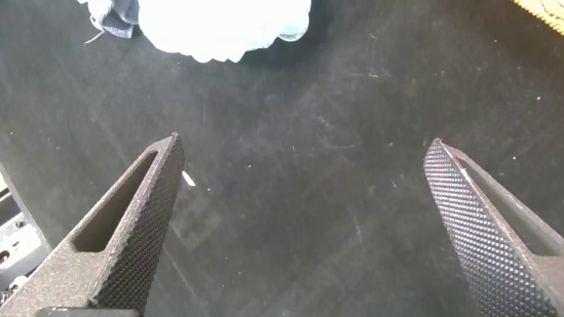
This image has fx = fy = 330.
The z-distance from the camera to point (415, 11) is 24 centimetres.
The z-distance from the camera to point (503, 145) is 22 centimetres.
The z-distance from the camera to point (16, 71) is 40 centimetres.
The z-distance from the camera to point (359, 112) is 25 centimetres.
